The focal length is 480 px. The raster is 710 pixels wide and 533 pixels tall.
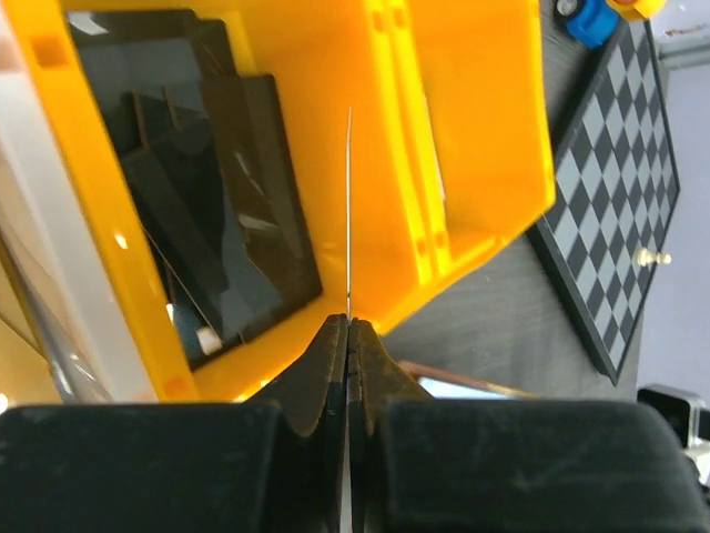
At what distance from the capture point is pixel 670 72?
67.5cm

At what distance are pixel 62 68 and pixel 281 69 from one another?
11.2cm

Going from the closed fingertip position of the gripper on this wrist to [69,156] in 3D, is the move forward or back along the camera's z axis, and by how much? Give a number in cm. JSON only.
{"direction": "back", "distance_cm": 3.9}

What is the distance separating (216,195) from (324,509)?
0.519ft

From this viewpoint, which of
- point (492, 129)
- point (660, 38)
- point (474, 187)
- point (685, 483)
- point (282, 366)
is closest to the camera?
point (685, 483)

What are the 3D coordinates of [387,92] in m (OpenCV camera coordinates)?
(0.012, -0.066, 0.181)

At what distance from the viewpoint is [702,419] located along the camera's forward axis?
35.9 centimetres

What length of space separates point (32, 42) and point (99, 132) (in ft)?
0.072

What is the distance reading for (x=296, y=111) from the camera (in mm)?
213

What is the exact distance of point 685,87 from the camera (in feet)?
2.179

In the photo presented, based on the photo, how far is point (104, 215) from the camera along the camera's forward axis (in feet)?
0.384

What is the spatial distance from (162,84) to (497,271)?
295 mm

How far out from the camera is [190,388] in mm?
137

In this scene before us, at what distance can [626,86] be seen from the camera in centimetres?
49.2

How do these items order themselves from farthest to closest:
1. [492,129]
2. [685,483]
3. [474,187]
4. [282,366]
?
[474,187], [492,129], [282,366], [685,483]

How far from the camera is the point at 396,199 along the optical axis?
0.638 feet

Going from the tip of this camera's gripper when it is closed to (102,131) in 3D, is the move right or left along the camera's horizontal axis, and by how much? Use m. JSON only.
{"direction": "left", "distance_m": 0.058}

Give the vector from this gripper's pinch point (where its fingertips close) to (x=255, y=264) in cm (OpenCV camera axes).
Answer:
(-4.1, -2.0, 6.8)

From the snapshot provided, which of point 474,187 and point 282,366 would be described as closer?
point 282,366

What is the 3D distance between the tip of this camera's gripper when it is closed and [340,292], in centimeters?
9.4

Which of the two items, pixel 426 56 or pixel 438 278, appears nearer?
pixel 438 278

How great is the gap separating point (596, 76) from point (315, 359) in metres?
0.451

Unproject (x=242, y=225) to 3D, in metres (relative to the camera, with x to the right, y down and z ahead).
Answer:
(-0.049, -0.018, 0.210)

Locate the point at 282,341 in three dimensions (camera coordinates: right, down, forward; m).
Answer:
(-0.033, 0.034, 0.217)

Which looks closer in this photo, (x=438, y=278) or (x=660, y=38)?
(x=438, y=278)

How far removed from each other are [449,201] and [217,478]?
1.008 ft

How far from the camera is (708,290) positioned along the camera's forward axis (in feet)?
2.127
